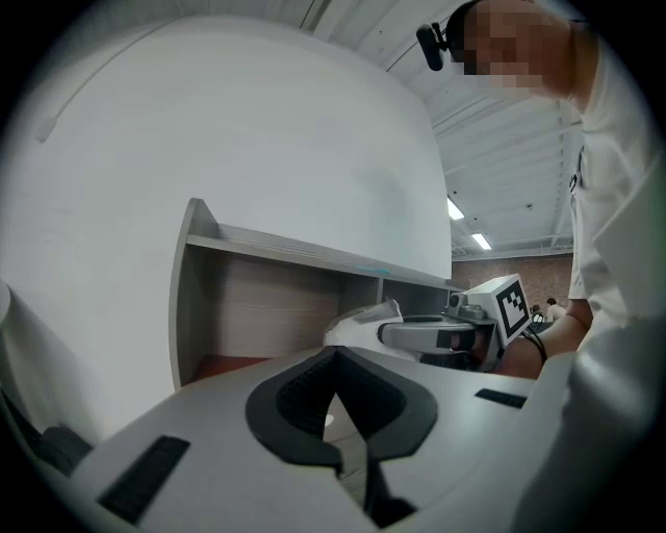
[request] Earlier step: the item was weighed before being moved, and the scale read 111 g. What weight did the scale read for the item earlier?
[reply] 111 g
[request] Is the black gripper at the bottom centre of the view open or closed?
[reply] The gripper is slightly open, with a gap between its jaws.
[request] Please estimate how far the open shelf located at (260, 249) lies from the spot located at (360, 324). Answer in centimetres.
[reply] around 15.7 cm
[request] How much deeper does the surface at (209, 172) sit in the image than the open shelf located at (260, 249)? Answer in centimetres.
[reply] around 7.1 cm
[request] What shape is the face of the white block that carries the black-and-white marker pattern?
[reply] Roughly square
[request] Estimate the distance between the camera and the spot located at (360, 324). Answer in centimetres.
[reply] around 17.8 cm
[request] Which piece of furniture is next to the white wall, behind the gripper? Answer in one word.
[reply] Shelf
